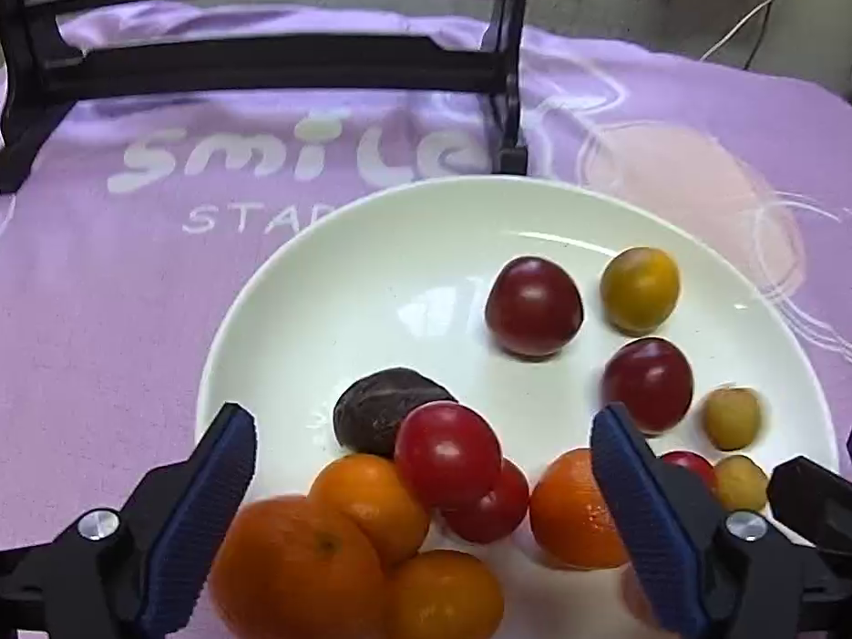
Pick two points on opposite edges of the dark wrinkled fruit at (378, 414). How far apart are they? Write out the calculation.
True span ≈ 3.9 cm
Edge pixels: (344, 448), (421, 374)
Span in the image = √((421 - 344)² + (448 - 374)²) = 107 px
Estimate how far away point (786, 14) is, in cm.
86.9
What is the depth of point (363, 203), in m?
0.26
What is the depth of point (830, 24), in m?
0.87
